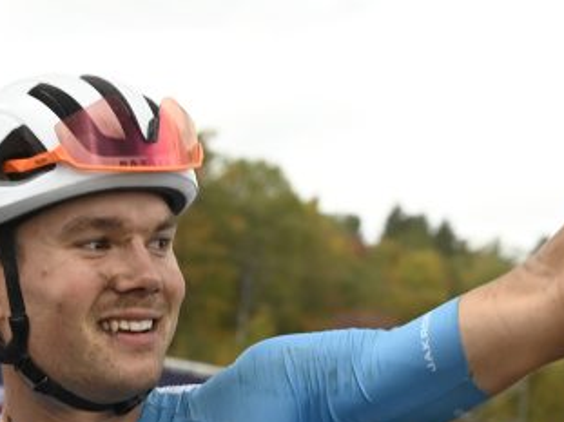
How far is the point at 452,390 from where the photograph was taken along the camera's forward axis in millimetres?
2422

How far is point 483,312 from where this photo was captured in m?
2.38

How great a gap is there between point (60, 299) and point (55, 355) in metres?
0.10

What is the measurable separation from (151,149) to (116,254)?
7.2 inches

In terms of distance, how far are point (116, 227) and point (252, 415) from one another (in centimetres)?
38

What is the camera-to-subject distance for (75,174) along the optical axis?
2.61 metres

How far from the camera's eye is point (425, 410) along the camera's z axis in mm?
2477

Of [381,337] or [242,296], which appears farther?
[242,296]

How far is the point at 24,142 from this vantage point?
2698 millimetres

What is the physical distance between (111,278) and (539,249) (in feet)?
2.24

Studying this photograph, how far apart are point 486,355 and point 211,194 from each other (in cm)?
7401

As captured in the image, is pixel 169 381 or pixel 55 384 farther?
pixel 169 381

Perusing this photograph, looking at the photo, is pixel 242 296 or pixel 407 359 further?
pixel 242 296

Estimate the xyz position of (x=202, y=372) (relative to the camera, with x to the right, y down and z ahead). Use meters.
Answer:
(-0.84, 1.70, 17.26)

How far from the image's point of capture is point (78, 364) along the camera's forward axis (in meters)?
2.62

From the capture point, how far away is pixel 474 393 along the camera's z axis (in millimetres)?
2418

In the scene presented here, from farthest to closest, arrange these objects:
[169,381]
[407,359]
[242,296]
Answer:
[242,296] > [169,381] > [407,359]

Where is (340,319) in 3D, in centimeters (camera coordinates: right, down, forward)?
(261, 490, 7347)

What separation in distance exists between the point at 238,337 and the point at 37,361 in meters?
70.3

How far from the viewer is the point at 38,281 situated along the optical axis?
265cm

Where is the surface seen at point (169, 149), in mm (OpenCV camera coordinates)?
(-183, -101, 2704)

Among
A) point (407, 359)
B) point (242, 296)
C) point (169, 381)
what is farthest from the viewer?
point (242, 296)

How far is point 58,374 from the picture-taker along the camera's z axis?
8.70 feet
